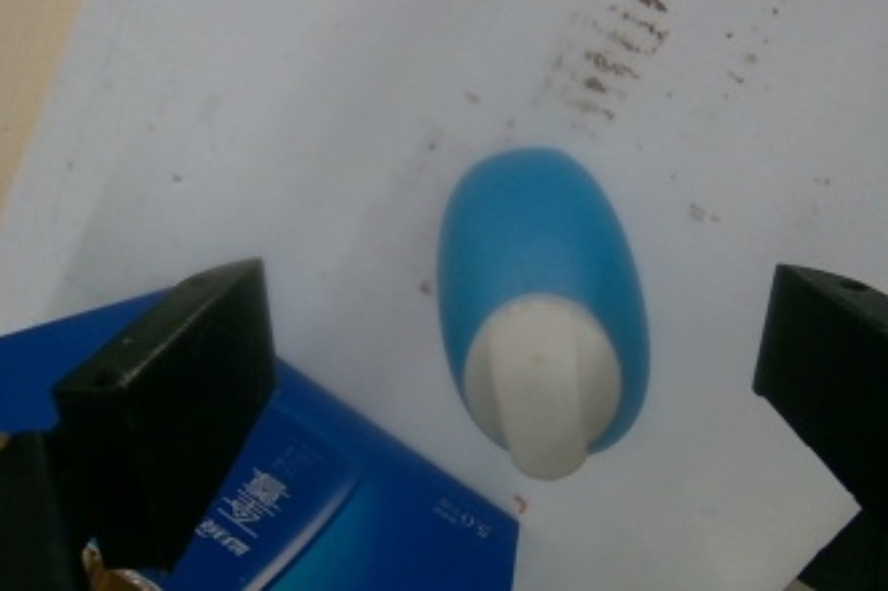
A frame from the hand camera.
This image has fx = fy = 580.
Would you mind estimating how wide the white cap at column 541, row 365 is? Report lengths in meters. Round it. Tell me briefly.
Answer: Just about 0.03 meters.
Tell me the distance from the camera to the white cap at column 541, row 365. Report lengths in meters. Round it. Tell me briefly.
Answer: Approximately 0.11 meters.
